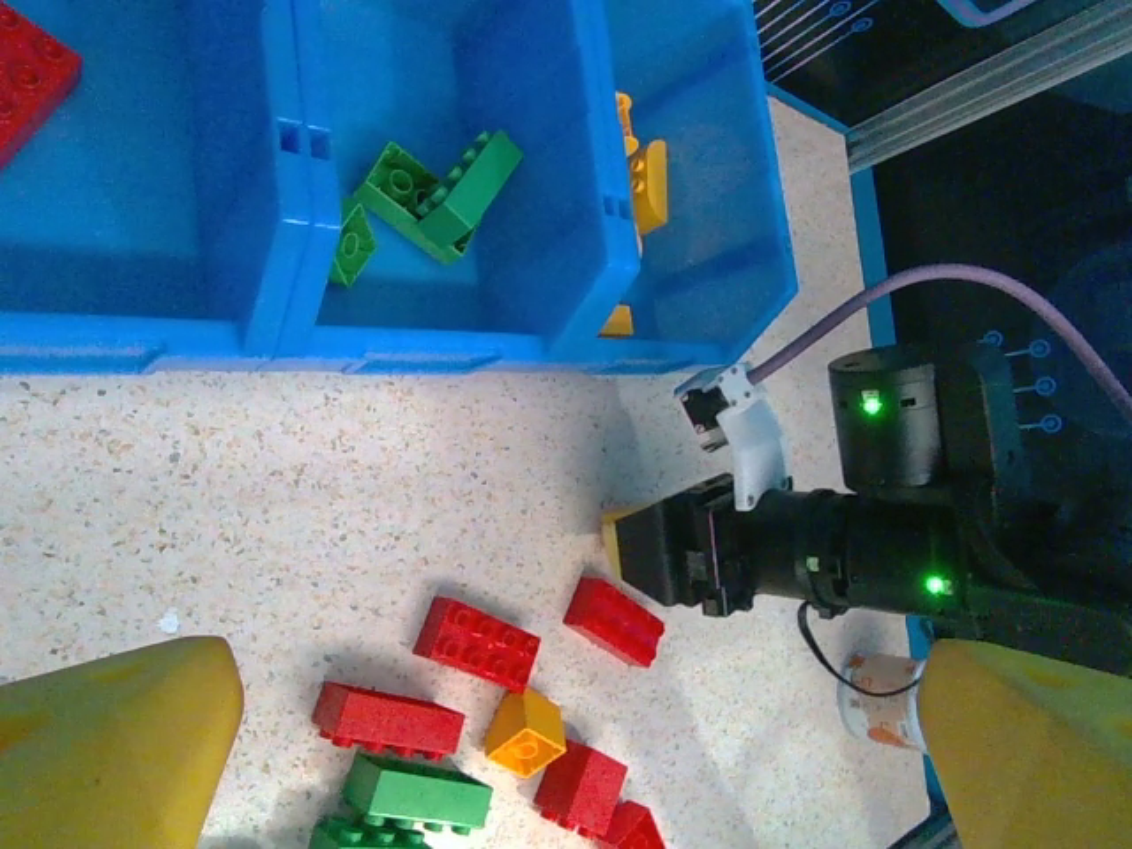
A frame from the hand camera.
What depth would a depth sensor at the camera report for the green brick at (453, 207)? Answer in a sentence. Seen from the camera, the green brick at (453, 207) lies at a depth of 344 mm.
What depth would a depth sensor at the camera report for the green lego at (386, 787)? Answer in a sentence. Seen from the camera, the green lego at (386, 787) lies at a depth of 310 mm.
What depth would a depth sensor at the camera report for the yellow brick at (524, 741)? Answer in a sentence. Seen from the camera, the yellow brick at (524, 741) lies at a depth of 367 mm.
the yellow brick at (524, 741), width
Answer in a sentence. The width of the yellow brick at (524, 741) is 41 mm.
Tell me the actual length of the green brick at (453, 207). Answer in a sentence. The span of the green brick at (453, 207) along its longest direction is 69 mm.
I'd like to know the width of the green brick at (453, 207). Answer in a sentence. The green brick at (453, 207) has a width of 26 mm.
